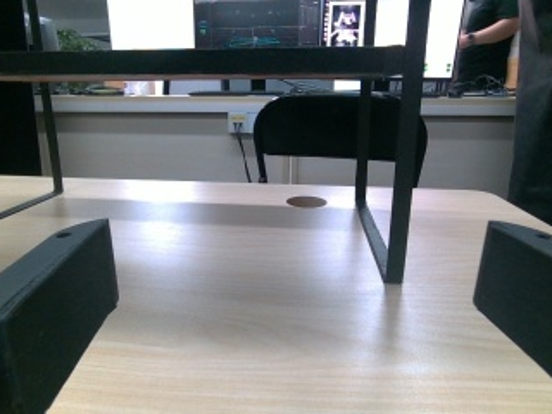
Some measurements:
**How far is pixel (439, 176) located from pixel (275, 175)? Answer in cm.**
Just about 65.3cm.

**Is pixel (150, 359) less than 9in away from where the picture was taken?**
yes

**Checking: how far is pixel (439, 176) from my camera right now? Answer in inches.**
Its depth is about 59.0in.

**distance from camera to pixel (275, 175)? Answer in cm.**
160.7cm, roughly.

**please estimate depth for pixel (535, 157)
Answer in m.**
Its depth is about 1.183m.

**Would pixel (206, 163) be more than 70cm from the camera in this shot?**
yes

